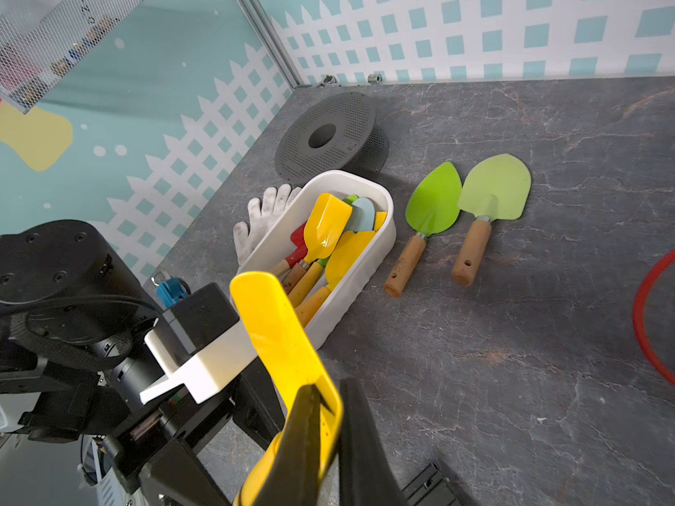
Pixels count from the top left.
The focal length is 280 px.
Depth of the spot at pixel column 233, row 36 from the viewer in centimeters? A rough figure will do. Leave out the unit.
68

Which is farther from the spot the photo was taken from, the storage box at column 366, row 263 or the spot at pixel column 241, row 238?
spot at pixel column 241, row 238

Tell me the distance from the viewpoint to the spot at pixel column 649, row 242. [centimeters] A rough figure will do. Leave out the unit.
28

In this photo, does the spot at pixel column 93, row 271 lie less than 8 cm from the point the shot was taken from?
No

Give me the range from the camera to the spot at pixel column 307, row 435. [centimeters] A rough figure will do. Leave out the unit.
7

